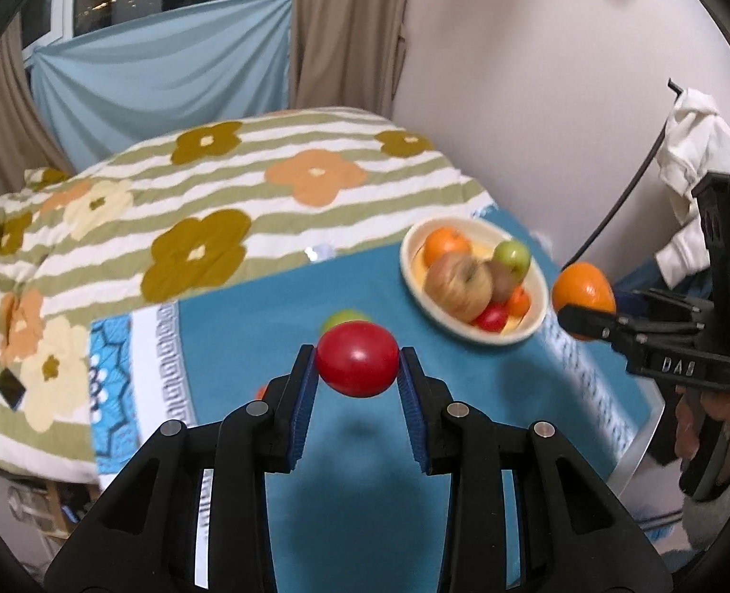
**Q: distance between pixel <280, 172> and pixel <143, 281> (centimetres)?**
approximately 47.6 centimetres

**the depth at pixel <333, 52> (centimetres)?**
approximately 96.7 centimetres

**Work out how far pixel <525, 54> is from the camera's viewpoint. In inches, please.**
approximately 23.6 inches

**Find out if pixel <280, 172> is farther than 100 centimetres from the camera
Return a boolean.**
false

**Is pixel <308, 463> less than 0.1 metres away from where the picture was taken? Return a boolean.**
false

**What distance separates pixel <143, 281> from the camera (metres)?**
approximately 0.505 metres

